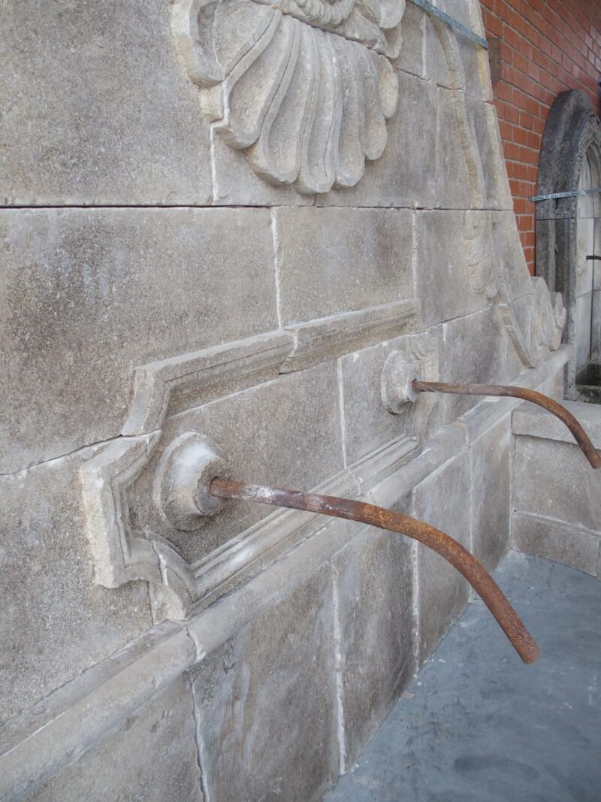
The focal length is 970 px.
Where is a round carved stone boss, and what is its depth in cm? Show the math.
Position in the image: (189, 480)
Opposite edges: (181, 529), (197, 432)
Size in the image = √((197 − 181)² + (529 − 432)²) = 98 px
True size ≈ 12.7 cm
Distance = focal length × true size / size in the image = 970 × 12.7 / 98 = 125.7 cm
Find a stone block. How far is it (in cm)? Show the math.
Position in the image: (373, 631)
Opposite edges: (347, 770), (381, 531)
Size in the image = √((381 − 347)² + (770 − 531)²) = 241 px
True size ≈ 43.0 cm
Distance = focal length × true size / size in the image = 970 × 43.0 / 241 = 173.1 cm
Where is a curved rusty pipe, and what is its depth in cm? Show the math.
Position in the image: (403, 528)
Opposite edges: (217, 478), (539, 651)
Size in the image = √((539 − 217)² + (651 − 478)²) = 366 px
True size ≈ 43.5 cm
Distance = focal length × true size / size in the image = 970 × 43.5 / 366 = 115.3 cm
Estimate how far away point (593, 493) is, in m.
2.34
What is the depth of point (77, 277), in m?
1.11
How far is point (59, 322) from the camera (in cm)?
109.6
